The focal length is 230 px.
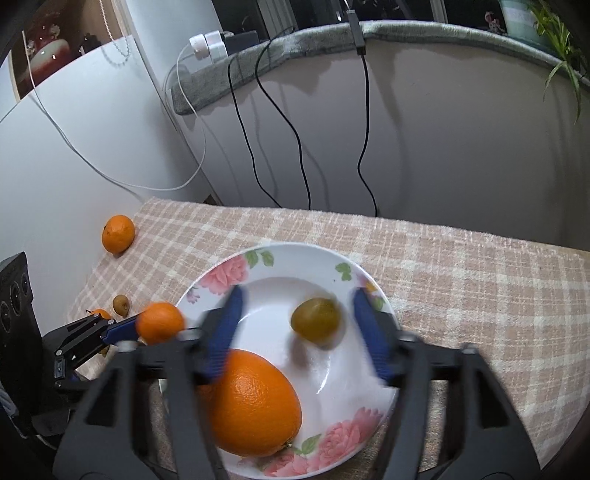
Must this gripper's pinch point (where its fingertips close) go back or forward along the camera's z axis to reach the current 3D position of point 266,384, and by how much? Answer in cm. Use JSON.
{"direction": "back", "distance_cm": 3.8}

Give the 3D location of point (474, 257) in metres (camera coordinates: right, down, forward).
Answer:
(0.157, 0.022, 0.156)

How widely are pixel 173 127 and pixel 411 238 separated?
1.805ft

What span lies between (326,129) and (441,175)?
0.206 m

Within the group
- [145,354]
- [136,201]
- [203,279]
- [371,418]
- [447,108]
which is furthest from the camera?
[136,201]

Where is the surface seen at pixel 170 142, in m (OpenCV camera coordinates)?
(-0.306, -0.217, 0.456)

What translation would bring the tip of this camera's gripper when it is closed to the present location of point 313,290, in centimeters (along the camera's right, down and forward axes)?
(1.2, 0.7, 3.6)

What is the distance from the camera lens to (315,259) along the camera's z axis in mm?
169

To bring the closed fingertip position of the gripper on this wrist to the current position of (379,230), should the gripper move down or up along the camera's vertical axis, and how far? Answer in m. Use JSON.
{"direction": "up", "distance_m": 0.039}

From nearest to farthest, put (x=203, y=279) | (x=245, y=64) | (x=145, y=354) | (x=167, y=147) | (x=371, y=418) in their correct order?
(x=145, y=354) < (x=371, y=418) < (x=203, y=279) < (x=245, y=64) < (x=167, y=147)

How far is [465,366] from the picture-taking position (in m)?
0.050

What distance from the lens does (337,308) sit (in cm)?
13.9

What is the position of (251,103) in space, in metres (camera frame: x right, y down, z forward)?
(-0.081, -0.232, 0.354)

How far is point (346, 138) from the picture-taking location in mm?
343

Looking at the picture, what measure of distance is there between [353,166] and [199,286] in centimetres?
31.6

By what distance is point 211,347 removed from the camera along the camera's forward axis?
0.224 ft

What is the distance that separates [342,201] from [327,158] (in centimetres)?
9.9

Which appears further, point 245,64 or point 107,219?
point 107,219

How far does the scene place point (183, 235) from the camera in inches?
11.33

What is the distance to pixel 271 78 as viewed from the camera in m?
0.302

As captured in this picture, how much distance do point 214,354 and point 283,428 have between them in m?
0.057

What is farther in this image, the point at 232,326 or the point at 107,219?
the point at 107,219

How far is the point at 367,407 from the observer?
93 millimetres

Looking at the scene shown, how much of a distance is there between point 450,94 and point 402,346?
318 millimetres

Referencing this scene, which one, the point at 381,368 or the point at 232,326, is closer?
the point at 381,368

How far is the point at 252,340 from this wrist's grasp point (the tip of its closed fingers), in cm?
6.7

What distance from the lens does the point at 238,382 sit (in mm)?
88
